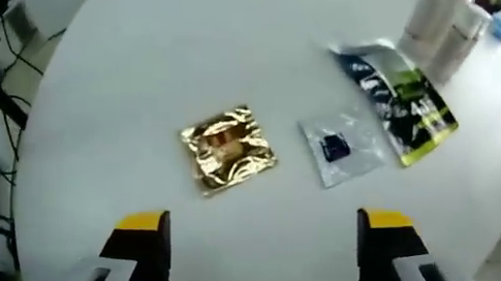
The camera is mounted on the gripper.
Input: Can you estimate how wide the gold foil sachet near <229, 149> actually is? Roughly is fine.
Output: 61 mm.
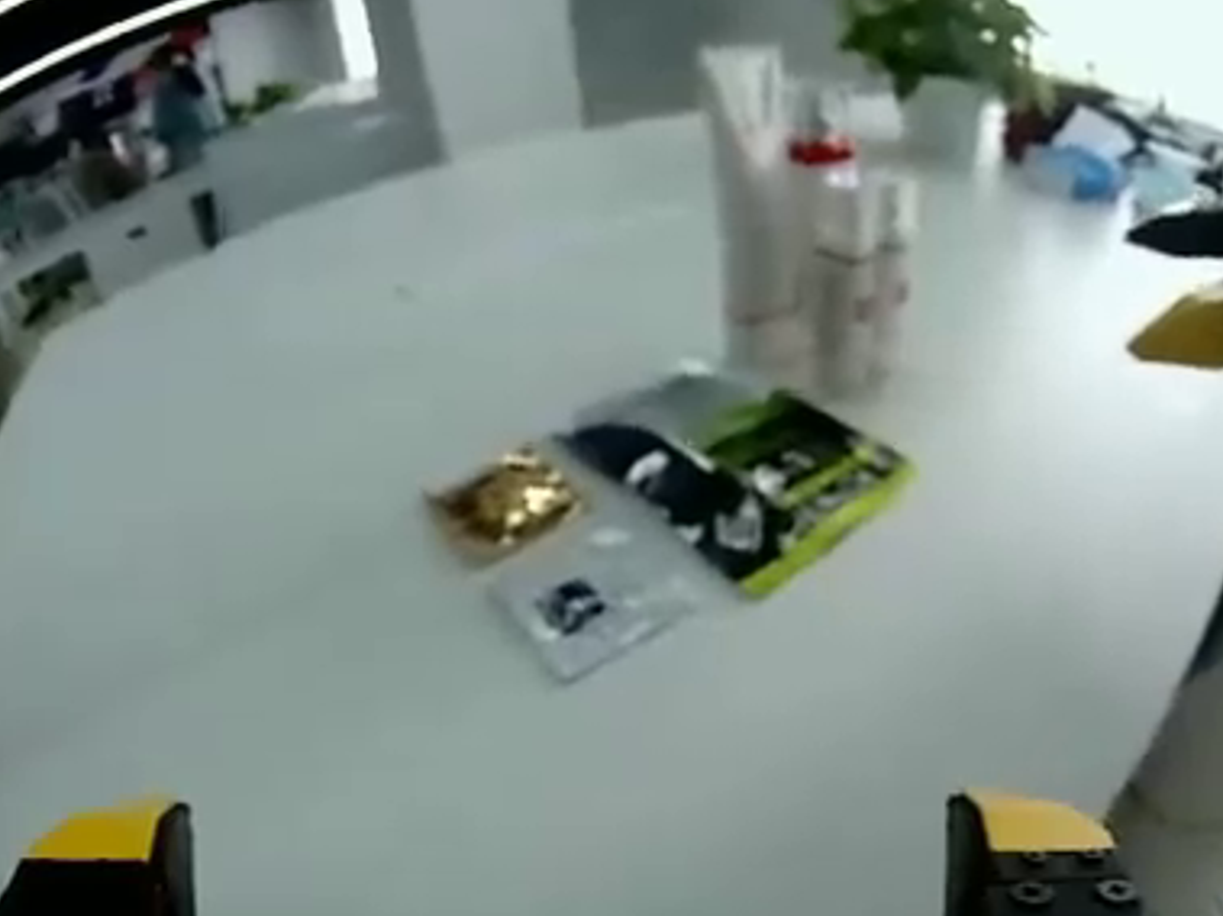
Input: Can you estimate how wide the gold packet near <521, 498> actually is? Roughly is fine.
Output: 63 mm.
